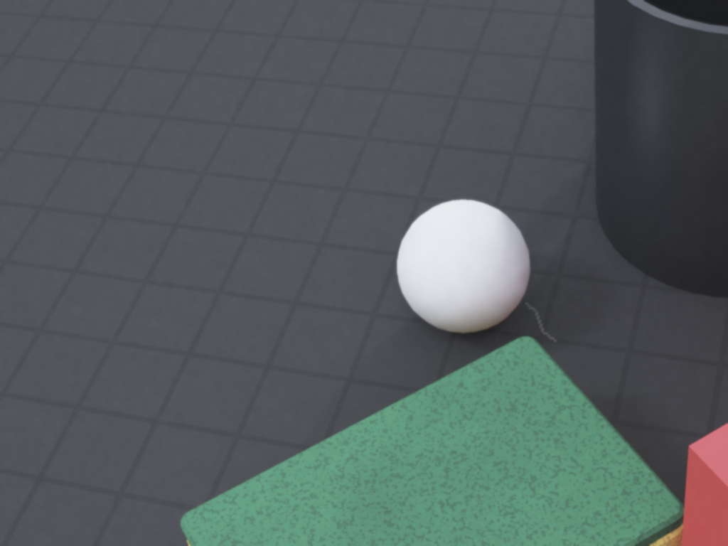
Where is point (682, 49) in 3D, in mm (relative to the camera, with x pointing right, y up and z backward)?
(83, 58, -352)

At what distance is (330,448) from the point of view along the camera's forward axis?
1.162ft

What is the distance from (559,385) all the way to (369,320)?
8.4cm

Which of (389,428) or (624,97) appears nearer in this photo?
(389,428)

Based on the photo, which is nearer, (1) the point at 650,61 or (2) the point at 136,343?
(1) the point at 650,61

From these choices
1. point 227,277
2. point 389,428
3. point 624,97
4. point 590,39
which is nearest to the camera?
point 389,428

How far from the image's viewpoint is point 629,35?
0.364 m

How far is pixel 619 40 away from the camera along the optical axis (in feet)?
1.215

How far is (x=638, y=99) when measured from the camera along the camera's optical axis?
377 mm

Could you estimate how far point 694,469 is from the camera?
0.291 metres

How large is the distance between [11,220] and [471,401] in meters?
0.202

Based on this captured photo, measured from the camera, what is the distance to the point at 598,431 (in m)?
0.347

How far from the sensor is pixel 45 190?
1.601 ft

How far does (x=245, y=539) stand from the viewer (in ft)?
1.110

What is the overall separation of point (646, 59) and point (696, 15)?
0.082 metres

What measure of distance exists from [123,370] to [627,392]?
6.10 inches

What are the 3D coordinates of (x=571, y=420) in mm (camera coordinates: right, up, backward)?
(54, -38, -350)

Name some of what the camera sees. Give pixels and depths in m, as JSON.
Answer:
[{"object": "ball", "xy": [463, 266], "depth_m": 0.388}]
